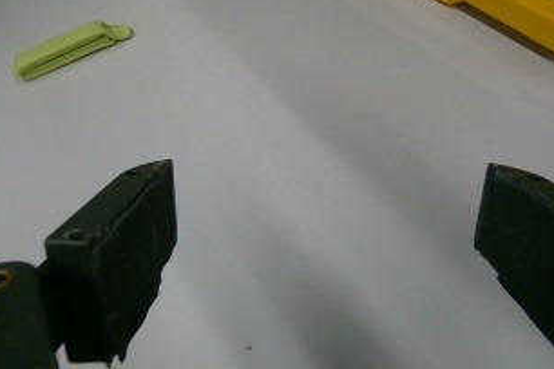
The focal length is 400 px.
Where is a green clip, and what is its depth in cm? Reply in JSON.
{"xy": [95, 37], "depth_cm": 22.5}
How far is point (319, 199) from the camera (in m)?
0.170
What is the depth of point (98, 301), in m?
0.061
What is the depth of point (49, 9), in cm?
26.4
